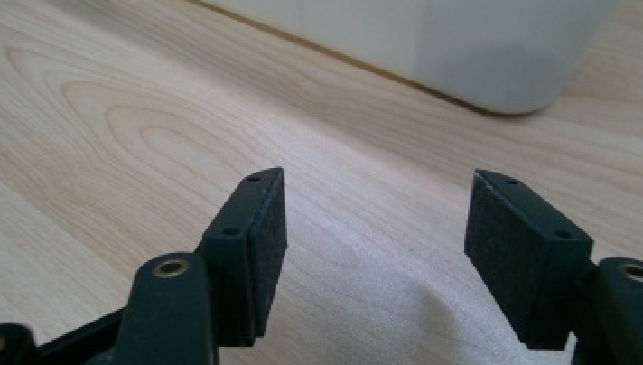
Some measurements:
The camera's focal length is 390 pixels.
Okay, how far behind the point at (378, 248) does the point at (624, 131) sit (cm)?
=> ~2.7 centimeters
What's the distance from my viewpoint to the point at (586, 93) (cm)?
=> ~16.9 centimeters
Am I right that the point at (80, 44) is closer to the camera than the point at (60, 116), or not? Reply YES or NO.
=> NO
The point at (37, 33) is how far from the camera (cm)?
=> ~20.8 centimeters
What's the distance from my viewpoint to the point at (398, 116) (cm)?
=> ~16.4 centimeters
Between the point at (80, 44) and the point at (378, 248), how far is it (cm)?
=> ~18.1 centimeters
